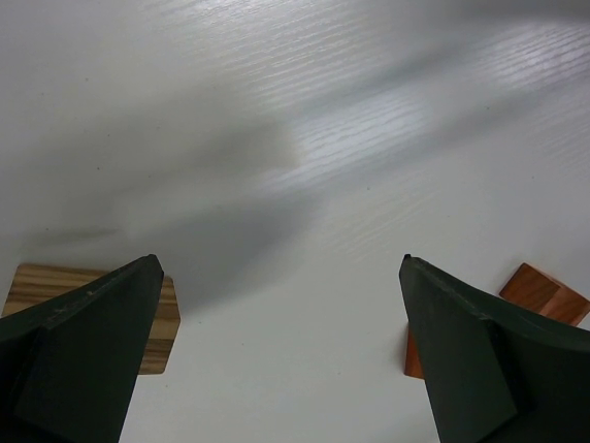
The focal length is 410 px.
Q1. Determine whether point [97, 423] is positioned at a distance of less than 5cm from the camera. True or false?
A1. False

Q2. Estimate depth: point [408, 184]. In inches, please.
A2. Approximately 8in

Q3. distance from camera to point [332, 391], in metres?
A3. Approximately 0.27m

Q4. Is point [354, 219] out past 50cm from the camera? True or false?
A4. False

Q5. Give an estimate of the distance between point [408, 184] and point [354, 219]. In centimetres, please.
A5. Approximately 3cm

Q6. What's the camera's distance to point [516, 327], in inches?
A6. Approximately 3in

